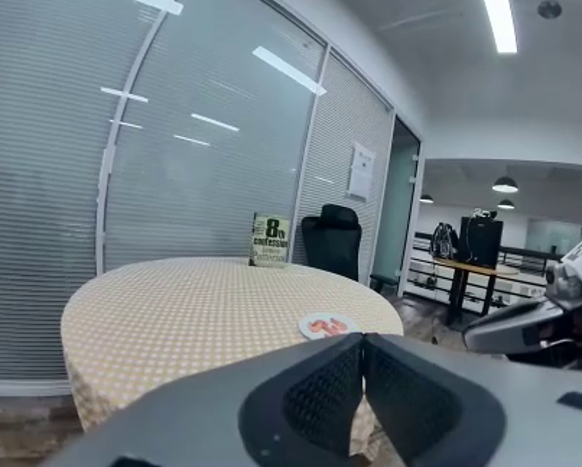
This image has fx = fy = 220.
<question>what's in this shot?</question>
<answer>A wrist-camera view of an office with a checkered-cloth table holding a book and a plate, with glass partitions and a black chair behind it.</answer>
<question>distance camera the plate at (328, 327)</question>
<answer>52 centimetres</answer>
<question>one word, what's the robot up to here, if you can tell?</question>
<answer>Unclear</answer>
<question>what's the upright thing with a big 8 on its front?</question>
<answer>It's a book.</answer>
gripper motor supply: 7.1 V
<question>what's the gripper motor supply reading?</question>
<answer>The gripper motor supply reads 7.1 V.</answer>
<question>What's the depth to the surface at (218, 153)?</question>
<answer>117 centimetres</answer>
